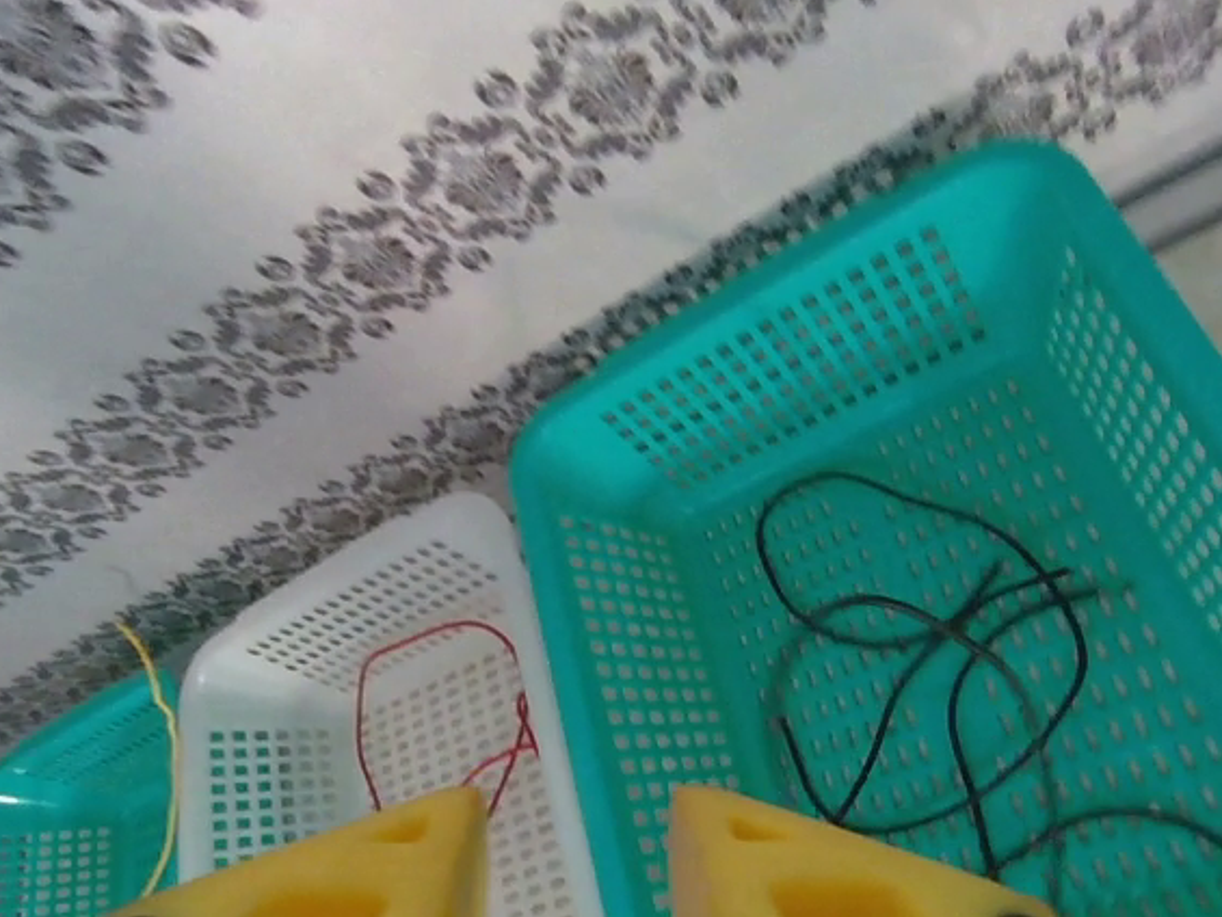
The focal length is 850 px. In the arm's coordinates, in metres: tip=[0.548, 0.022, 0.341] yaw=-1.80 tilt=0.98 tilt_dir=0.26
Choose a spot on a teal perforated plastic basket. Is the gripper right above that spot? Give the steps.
Teal perforated plastic basket: at (833, 412)
Spot straight below the gripper: (1034, 831)
Gap right in the image ≈ -0.053 m
Gap up in the image ≈ 0.195 m
Image right, in the arm's axes = (cos(yaw), sin(yaw)) = (cos(-1.80), sin(-1.80)) = (-0.227, -0.974)
Image up, in the arm's axes = (-sin(yaw), cos(yaw)) = (0.974, -0.227)
Move = gap right * image right + gap up * image up = -0.053 * (-0.227, -0.974) + 0.195 * (0.974, -0.227) = (0.202, 0.007) m
Target = tip + move = (0.548, 0.022) + (0.202, 0.007) = (0.750, 0.029) m
Distance to move = sqrt(0.202^2 + 0.007^2) = 0.202 m
Lined up (within 0.02 m)? 0.202 >= 0.02, so no
